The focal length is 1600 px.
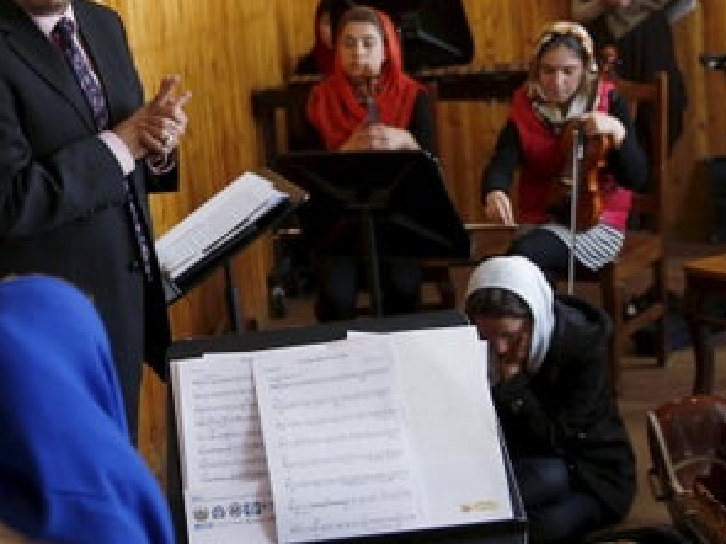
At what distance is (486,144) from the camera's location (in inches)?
294

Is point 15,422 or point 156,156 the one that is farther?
point 156,156

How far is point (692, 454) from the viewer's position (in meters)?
3.59

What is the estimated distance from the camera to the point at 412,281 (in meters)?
4.91

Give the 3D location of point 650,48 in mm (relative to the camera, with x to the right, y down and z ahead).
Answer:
(1214, -952, 6966)

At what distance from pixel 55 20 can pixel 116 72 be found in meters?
0.21

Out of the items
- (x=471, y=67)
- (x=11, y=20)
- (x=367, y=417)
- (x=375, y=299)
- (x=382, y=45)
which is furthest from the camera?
(x=471, y=67)

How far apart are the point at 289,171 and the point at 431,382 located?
5.74 feet

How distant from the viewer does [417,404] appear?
2164mm

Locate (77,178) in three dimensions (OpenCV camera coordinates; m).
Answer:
(-0.51, -0.17, 2.86)

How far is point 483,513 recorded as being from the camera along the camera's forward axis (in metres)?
2.09

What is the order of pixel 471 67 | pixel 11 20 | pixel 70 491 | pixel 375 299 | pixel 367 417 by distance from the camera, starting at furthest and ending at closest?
pixel 471 67 > pixel 375 299 > pixel 11 20 > pixel 367 417 > pixel 70 491

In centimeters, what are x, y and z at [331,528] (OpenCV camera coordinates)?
(-4, 33, 205)

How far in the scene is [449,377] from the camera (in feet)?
7.21

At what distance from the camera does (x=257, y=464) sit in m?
2.11

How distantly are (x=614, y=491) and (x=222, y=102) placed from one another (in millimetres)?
2431

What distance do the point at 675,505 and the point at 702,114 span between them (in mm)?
4241

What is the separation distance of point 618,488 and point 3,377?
8.51 feet

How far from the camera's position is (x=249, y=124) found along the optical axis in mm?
6167

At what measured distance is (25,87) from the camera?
114 inches

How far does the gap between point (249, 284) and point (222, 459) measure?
3.89 metres

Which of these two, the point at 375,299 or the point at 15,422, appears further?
the point at 375,299
